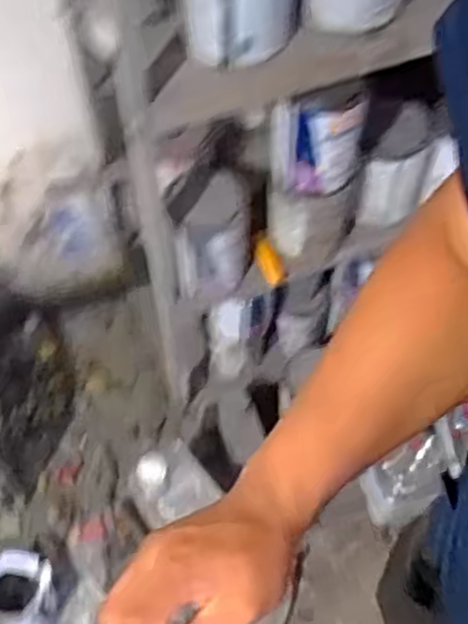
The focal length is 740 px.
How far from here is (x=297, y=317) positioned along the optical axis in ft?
4.352

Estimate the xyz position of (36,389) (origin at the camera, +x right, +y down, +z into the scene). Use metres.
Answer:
(-0.424, 0.174, 1.568)

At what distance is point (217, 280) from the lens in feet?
3.371

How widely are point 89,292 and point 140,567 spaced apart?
124.6 cm

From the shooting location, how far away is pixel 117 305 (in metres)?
1.590

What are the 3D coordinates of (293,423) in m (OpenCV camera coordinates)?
(0.035, 0.069, 0.436)

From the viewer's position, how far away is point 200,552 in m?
0.360

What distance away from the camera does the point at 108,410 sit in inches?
59.71

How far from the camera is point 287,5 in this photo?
76.4 cm

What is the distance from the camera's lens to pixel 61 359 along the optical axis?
1.576 m

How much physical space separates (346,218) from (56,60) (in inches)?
18.61

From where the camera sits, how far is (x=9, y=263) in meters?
1.432

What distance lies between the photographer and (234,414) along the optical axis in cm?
137.0

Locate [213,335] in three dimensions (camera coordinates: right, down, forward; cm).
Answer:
(-3.8, 5.1, 132.6)
